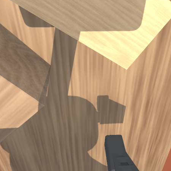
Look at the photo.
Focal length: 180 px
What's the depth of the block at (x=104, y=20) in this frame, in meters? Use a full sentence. Measured from the camera, the block at (x=104, y=20) is 0.107 meters away.
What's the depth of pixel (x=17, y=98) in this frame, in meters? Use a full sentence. Measured from the camera, pixel (x=17, y=98) is 0.106 meters away.
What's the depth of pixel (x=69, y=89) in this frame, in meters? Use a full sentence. Measured from the camera, pixel (x=69, y=89) is 0.169 meters away.
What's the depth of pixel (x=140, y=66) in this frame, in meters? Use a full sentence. Measured from the camera, pixel (x=140, y=66) is 0.161 meters away.
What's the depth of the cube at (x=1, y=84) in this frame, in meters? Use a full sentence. Measured from the camera, the cube at (x=1, y=84) is 0.100 meters away.
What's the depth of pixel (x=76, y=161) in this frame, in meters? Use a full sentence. Measured from the camera, pixel (x=76, y=161) is 0.232 meters away.
